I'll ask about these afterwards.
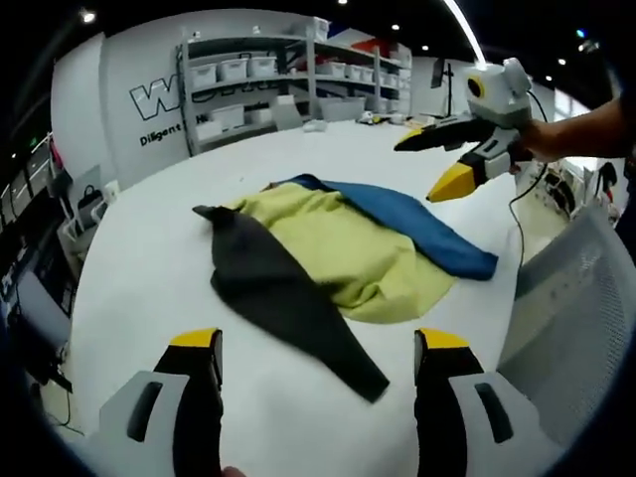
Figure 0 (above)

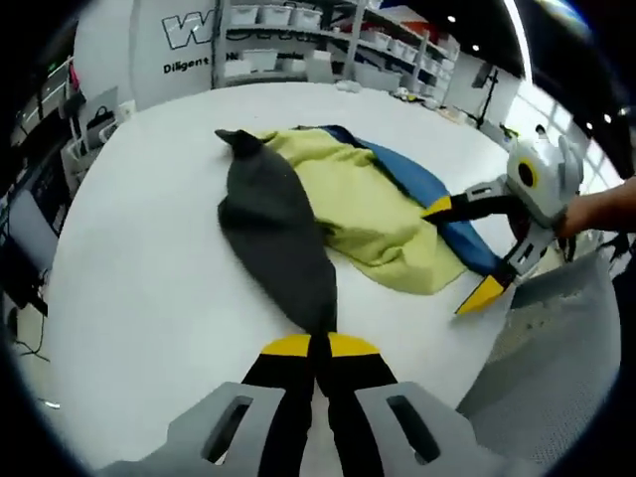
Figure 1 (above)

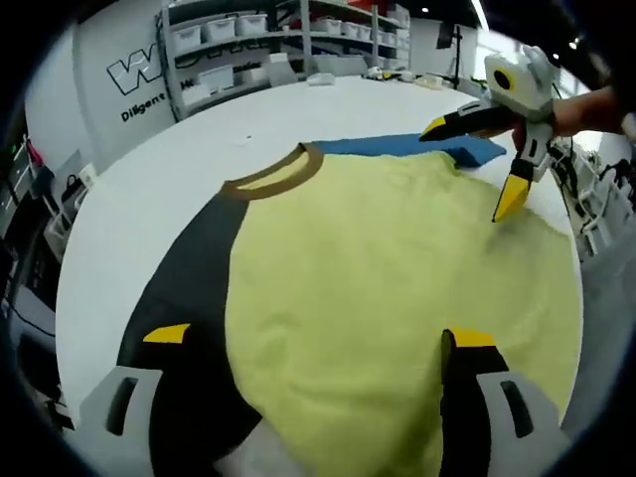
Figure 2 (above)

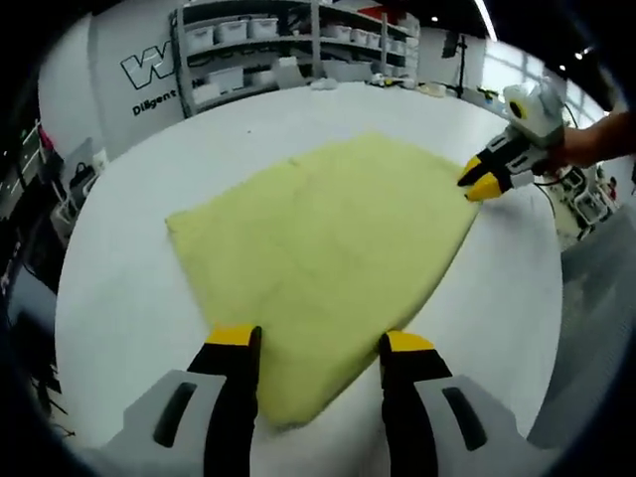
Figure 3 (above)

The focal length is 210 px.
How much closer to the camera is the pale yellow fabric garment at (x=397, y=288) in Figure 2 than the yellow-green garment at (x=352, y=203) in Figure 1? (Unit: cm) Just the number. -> 8.9
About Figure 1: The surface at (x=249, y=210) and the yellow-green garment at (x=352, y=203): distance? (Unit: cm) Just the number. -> 10.8
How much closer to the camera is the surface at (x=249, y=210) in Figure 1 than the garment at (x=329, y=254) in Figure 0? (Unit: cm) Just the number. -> 5.3
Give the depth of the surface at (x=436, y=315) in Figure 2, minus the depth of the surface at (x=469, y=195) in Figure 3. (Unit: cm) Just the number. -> -8.9
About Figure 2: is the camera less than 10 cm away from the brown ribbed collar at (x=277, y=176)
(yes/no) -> no
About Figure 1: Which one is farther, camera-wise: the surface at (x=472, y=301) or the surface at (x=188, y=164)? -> surface at (x=188, y=164)
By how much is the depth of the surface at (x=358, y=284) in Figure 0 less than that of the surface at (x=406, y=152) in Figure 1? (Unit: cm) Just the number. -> 21.6
